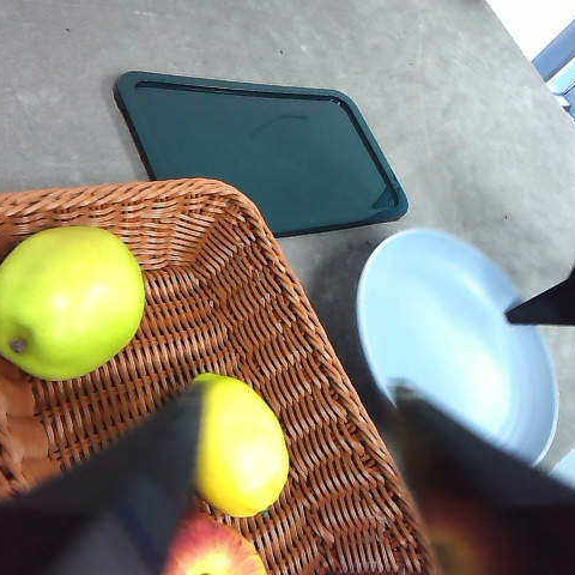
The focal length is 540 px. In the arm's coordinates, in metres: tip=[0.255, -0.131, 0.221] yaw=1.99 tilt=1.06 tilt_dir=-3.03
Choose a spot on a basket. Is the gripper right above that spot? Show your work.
Basket: at (228, 310)
Spot straight below the gripper: (107, 550)
Error right in the image ≈ 0.046 m
Error up in the image ≈ 0.150 m
Image right, in the arm's axes = (cos(yaw), sin(yaw)) = (cos(1.99), sin(1.99)) = (-0.407, 0.913)
Image up, in the arm's axes = (-sin(yaw), cos(yaw)) = (-0.913, -0.407)
Move = error right × image right + error up × image up = 0.046 × (-0.407, 0.913) + 0.150 × (-0.913, -0.407) = (-0.156, -0.019) m
Goal = tip + move = (0.255, -0.131) + (-0.156, -0.019) = (0.099, -0.150) m
Length of the move = √((-0.156)² + (-0.019)²) = 0.157 m
Lined up (within 0.02 m)? 0.157 ≥ 0.02, so no
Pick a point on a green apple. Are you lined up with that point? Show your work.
Green apple: at (66, 294)
Spot straight below the gripper: (107, 550)
Error right in the image ≈ -0.056 m
Error up in the image ≈ 0.092 m
Image right, in the arm's axes = (cos(yaw), sin(yaw)) = (cos(1.99), sin(1.99)) = (-0.407, 0.913)
Image up, in the arm's axes = (-sin(yaw), cos(yaw)) = (-0.913, -0.407)
Move = error right × image right + error up × image up = -0.056 × (-0.407, 0.913) + 0.092 × (-0.913, -0.407) = (-0.061, -0.089) m
Goal = tip + move = (0.255, -0.131) + (-0.061, -0.089) = (0.194, -0.220) m
Length of the move = √((-0.061)² + (-0.089)²) = 0.108 m
Lined up (within 0.02 m)? 0.108 ≥ 0.02, so no
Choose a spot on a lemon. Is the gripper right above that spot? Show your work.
Lemon: at (241, 460)
Spot straight below the gripper: (107, 550)
Error right in the image ≈ 0.045 m
Error up in the image ≈ 0.036 m
Image right, in the arm's axes = (cos(yaw), sin(yaw)) = (cos(1.99), sin(1.99)) = (-0.407, 0.913)
Image up, in the arm's axes = (-sin(yaw), cos(yaw)) = (-0.913, -0.407)
Move = error right × image right + error up × image up = 0.045 × (-0.407, 0.913) + 0.036 × (-0.913, -0.407) = (-0.051, 0.026) m
Goal = tip + move = (0.255, -0.131) + (-0.051, 0.026) = (0.204, -0.105) m
Length of the move = √((-0.051)² + 0.026²) = 0.057 m
Lined up (within 0.02 m)? 0.057 ≥ 0.02, so no
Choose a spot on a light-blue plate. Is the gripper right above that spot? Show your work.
Light-blue plate: at (436, 330)
Spot straight below the gripper: (107, 550)
Error right in the image ≈ 0.253 m
Error up in the image ≈ 0.202 m
Image right, in the arm's axes = (cos(yaw), sin(yaw)) = (cos(1.99), sin(1.99)) = (-0.407, 0.913)
Image up, in the arm's axes = (-sin(yaw), cos(yaw)) = (-0.913, -0.407)
Move = error right × image right + error up × image up = 0.253 × (-0.407, 0.913) + 0.202 × (-0.913, -0.407) = (-0.287, 0.149) m
Goal = tip + move = (0.255, -0.131) + (-0.287, 0.149) = (-0.032, 0.018) m
Length of the move = √((-0.287)² + 0.149²) = 0.323 m
Lined up (within 0.02 m)? 0.323 ≥ 0.02, so no
